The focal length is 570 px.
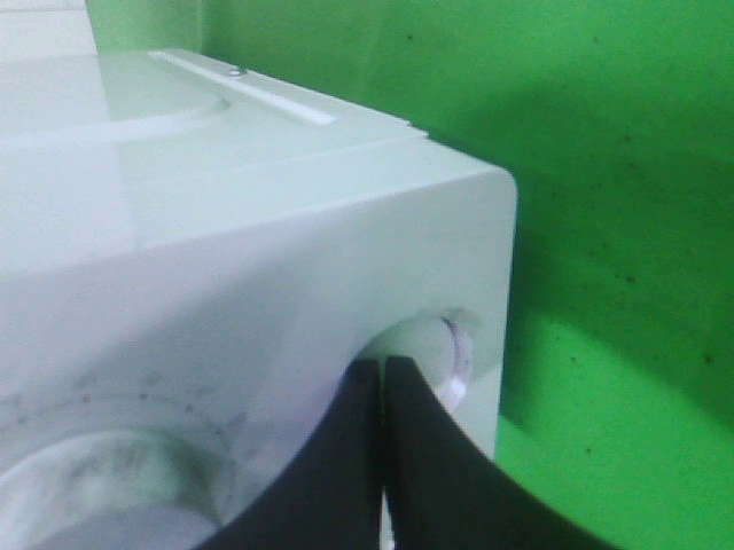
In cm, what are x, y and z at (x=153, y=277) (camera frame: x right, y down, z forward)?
(-3.2, 0.4, 8.6)

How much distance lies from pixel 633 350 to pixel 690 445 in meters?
0.021

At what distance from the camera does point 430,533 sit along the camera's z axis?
0.211 ft

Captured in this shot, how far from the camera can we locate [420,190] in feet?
0.356

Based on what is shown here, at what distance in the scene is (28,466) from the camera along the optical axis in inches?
3.32

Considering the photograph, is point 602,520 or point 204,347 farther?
point 602,520

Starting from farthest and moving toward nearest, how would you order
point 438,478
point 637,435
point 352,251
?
point 637,435
point 352,251
point 438,478

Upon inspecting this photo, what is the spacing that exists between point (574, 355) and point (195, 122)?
0.378 ft

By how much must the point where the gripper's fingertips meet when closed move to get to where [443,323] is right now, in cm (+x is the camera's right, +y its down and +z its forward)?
(1.6, -1.7, 0.1)

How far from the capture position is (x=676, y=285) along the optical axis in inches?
4.44

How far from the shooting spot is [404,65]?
0.573 ft

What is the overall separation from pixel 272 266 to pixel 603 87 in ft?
0.249

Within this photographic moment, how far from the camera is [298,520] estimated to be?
0.205 feet

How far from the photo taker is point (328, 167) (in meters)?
0.120

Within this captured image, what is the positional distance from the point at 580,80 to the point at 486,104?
0.030 metres

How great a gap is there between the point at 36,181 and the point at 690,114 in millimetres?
120

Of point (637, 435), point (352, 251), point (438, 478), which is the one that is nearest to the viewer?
point (438, 478)

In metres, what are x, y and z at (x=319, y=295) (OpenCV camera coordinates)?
(-0.009, 0.007, 0.102)

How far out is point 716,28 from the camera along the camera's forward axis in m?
0.095

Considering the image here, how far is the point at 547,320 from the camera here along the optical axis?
0.145 m

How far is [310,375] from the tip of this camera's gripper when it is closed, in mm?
19

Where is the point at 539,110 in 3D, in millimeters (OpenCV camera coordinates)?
(40, -33, 133)

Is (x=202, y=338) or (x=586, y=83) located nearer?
(x=202, y=338)

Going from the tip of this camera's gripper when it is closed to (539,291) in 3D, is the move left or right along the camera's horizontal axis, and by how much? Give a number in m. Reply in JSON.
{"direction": "right", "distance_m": 0.043}

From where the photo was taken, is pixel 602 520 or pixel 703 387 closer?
pixel 703 387

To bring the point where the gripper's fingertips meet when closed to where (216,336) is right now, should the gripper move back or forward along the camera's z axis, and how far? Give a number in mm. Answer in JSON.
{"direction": "back", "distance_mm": 26}

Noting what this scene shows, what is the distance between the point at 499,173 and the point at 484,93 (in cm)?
3.9
